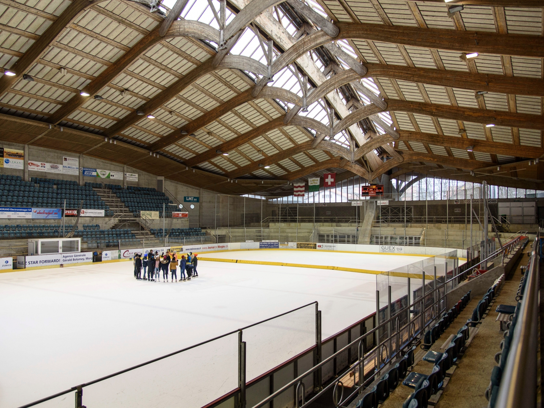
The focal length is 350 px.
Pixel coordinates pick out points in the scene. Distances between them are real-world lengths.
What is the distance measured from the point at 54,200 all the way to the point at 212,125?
44.9 ft

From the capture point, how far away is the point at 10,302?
40.7 feet

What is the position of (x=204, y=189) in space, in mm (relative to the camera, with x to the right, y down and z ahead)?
(-8285, -1718, 43217)

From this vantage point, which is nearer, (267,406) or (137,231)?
(267,406)

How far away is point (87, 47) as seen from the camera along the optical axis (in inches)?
711

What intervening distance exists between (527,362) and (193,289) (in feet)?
47.5

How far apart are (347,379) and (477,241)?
25.5m

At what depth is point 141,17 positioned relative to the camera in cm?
1688

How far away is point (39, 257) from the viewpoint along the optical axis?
839 inches

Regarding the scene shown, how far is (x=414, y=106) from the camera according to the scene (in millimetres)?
21899

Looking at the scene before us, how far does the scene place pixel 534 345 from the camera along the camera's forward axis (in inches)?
67.5

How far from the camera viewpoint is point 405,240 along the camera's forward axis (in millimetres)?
31555

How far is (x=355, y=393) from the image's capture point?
660 cm

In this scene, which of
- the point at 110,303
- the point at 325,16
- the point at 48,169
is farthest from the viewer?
the point at 48,169

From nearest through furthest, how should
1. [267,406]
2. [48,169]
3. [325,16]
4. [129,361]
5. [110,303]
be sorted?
[267,406] < [129,361] < [110,303] < [325,16] < [48,169]

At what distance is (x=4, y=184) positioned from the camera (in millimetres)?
25334

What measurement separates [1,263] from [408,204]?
39.4 m

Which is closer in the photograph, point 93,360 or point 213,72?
point 93,360

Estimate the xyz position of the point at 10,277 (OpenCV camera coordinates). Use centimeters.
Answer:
(-1356, 378, 1811)

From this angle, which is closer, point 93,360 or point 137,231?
point 93,360

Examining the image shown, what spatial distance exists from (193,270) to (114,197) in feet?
58.2

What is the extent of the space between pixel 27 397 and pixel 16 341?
3.42 m

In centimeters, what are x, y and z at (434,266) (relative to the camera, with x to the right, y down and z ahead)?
(457, 176, 1008)
